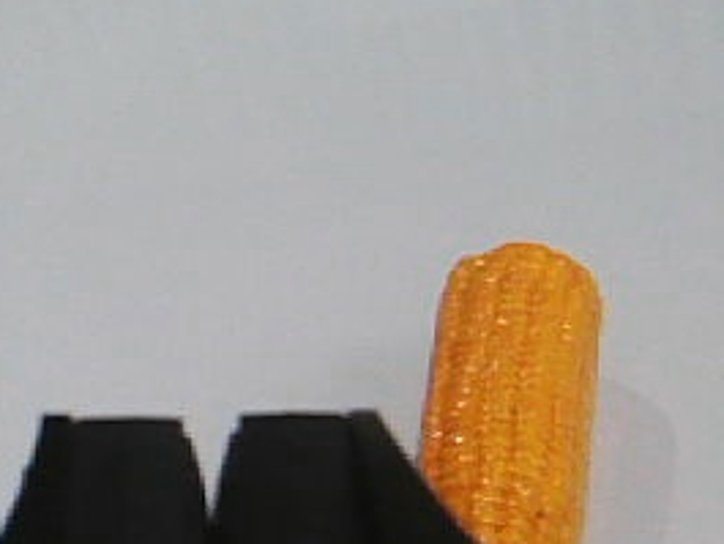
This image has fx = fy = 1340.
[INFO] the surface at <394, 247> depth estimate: 50cm
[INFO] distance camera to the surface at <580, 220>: 50cm
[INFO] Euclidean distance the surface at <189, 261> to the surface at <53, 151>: 14cm
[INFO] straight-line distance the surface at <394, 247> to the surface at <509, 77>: 14cm
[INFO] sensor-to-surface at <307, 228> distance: 53cm
